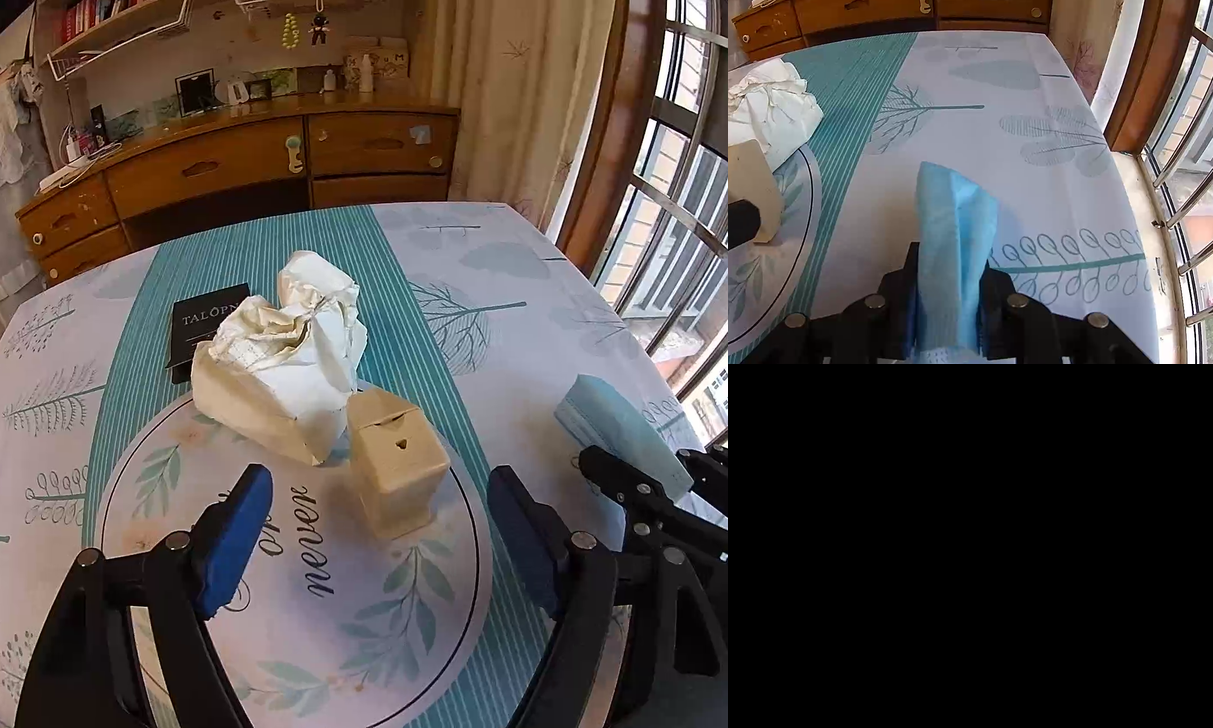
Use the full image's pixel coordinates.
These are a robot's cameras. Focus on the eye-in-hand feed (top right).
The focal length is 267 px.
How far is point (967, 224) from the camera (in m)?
0.101
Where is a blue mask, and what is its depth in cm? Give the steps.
Location: (954, 218)
Edge pixels: (917, 265), (984, 267)
Size in the image = sqrt((984 - 917)**2 + (267 - 265)**2) = 67 px
True size ~ 2.4 cm
Distance from the camera = focal length * true size / size in the image = 267 * 2.4 / 67 = 9.6 cm
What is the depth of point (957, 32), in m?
0.313
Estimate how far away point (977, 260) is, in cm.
9.1
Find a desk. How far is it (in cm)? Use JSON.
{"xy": [998, 87], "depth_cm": 22.0}
